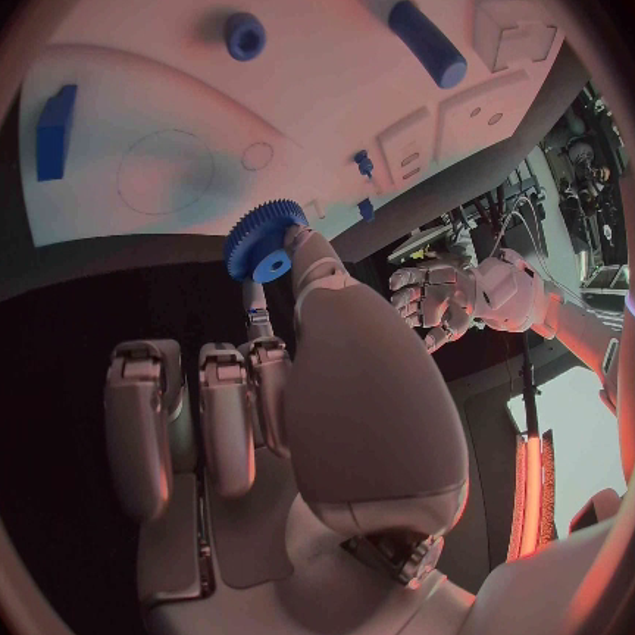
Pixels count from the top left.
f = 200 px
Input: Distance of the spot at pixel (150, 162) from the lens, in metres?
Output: Roughly 0.074 m.
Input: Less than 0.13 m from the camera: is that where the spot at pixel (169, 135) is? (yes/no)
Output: Yes.
